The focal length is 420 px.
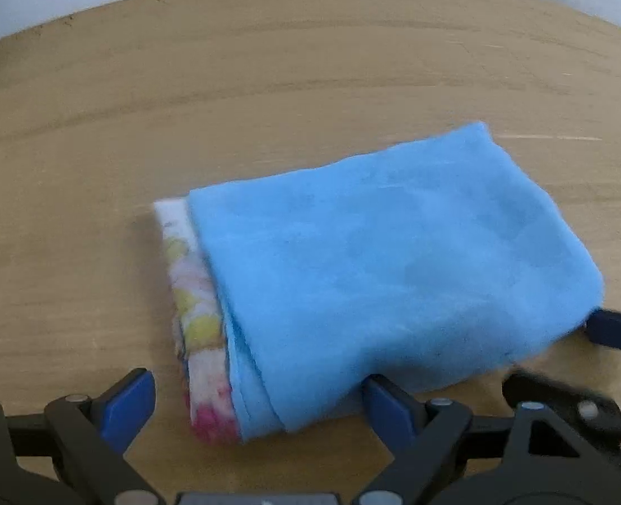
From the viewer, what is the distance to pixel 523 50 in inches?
15.90

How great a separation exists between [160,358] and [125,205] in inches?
4.22

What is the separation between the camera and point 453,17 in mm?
432

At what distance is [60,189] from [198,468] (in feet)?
0.68

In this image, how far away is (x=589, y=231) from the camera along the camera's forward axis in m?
0.25

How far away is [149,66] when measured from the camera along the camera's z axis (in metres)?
0.34

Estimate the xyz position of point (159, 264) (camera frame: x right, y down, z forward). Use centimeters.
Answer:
(-8.1, 0.6, 21.5)

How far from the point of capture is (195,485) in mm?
151

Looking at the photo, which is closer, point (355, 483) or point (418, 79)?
point (355, 483)

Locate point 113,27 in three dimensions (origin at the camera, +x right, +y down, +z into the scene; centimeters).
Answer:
(-21.5, -26.2, 38.9)

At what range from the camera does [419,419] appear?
0.10m

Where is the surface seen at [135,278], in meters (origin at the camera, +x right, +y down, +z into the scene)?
(-0.094, 0.014, 0.210)

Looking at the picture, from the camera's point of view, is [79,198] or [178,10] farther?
[178,10]

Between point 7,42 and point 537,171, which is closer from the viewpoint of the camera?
point 537,171

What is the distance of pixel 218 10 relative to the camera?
403mm

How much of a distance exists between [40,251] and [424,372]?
22.6 centimetres

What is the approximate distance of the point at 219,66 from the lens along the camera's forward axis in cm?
33.6

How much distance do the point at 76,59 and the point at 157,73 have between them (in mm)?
113

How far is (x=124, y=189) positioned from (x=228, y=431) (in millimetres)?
173

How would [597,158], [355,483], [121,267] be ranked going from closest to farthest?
[355,483]
[121,267]
[597,158]

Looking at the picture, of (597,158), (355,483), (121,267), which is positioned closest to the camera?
(355,483)

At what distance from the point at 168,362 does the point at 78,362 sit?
0.163 ft

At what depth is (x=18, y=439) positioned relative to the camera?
0.07m
